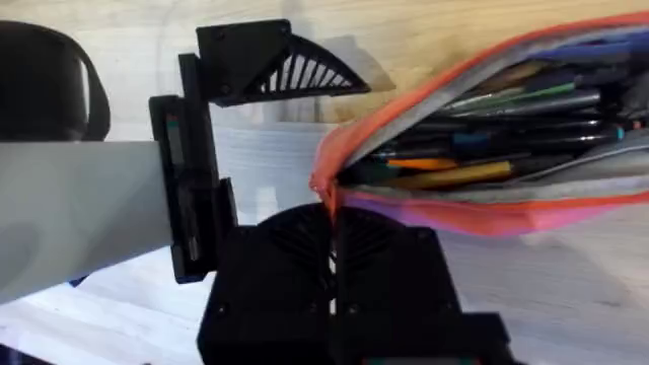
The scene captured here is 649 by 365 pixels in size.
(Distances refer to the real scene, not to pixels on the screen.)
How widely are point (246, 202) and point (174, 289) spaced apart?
14.8cm

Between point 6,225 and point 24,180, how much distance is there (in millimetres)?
16

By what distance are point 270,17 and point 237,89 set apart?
14.9 centimetres

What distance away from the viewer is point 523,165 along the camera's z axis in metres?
0.23

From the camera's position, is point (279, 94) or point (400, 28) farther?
point (400, 28)

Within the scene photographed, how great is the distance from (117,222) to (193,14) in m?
0.27

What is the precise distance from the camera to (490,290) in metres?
0.29

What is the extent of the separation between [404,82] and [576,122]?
0.12m

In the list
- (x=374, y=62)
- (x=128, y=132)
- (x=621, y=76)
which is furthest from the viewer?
(x=128, y=132)

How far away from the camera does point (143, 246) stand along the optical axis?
0.569ft

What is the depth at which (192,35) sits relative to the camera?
1.176ft

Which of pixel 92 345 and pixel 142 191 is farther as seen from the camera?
pixel 92 345

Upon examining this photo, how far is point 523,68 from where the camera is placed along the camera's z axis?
22.8 cm

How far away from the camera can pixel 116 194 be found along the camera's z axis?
16.0 cm

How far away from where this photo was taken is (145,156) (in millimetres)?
179

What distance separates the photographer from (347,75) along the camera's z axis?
23.6 centimetres

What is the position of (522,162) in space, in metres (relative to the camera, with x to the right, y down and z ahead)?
(0.122, -0.009, 0.233)

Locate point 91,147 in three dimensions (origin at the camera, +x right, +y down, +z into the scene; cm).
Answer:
(-9.7, -1.2, 15.2)

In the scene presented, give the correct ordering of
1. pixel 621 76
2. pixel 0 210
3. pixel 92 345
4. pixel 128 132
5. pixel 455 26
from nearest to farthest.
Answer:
pixel 0 210 → pixel 621 76 → pixel 455 26 → pixel 128 132 → pixel 92 345

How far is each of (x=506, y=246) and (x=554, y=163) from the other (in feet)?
0.27

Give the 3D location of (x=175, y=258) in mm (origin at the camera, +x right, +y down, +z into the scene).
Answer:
(-81, 43, 197)

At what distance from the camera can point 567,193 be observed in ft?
0.71

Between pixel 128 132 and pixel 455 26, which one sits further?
pixel 128 132
